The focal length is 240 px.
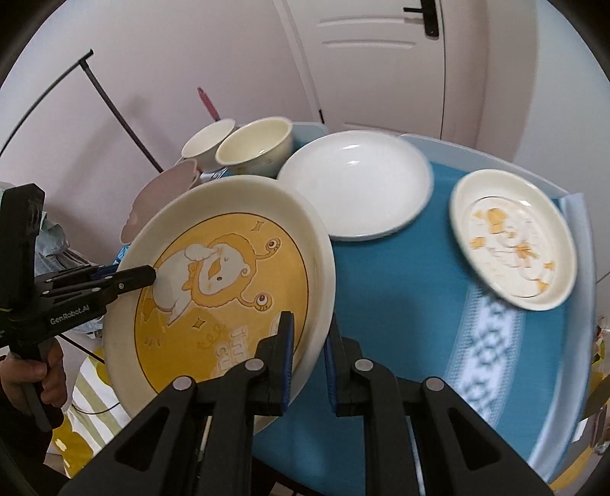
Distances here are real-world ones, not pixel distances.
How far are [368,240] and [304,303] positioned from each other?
0.121 m

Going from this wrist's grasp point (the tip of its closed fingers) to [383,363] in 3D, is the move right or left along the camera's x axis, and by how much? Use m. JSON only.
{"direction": "right", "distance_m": 0.064}

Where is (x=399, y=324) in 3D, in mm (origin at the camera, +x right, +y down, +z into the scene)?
(81, 57, 182)

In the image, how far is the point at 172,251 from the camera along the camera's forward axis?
185 mm

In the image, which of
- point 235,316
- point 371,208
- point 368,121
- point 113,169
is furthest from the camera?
point 368,121

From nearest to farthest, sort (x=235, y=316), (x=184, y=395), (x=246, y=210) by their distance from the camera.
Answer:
(x=184, y=395)
(x=235, y=316)
(x=246, y=210)

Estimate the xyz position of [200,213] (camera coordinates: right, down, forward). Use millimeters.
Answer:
(-89, -39, 185)

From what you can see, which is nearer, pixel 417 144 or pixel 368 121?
pixel 417 144

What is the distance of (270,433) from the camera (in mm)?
163

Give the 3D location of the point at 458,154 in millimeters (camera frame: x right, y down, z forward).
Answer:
(189, -127, 219)

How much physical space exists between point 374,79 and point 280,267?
3.913ft

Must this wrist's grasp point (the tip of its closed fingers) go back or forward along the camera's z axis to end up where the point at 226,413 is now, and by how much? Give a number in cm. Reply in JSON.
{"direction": "back", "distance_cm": 7.6}

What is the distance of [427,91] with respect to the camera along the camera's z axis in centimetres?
77.5

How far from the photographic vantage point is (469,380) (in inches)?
5.40

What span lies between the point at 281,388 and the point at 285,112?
1283 mm

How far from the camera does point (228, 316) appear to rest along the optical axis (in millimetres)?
150

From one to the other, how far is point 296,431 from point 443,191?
0.957 ft

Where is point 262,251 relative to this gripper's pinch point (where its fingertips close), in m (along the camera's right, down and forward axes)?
(-0.030, -0.041, 0.032)

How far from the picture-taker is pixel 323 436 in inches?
5.97

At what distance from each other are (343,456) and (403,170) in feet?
0.958

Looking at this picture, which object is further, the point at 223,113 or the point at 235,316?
the point at 223,113

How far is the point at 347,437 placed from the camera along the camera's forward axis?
14.6 centimetres

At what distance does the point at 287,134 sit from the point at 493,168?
0.872 ft

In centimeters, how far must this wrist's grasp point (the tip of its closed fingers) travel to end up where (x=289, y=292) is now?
2.3

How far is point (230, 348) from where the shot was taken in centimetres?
14.0

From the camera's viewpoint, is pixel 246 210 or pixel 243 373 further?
pixel 246 210

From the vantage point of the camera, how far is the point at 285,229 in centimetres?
15.8
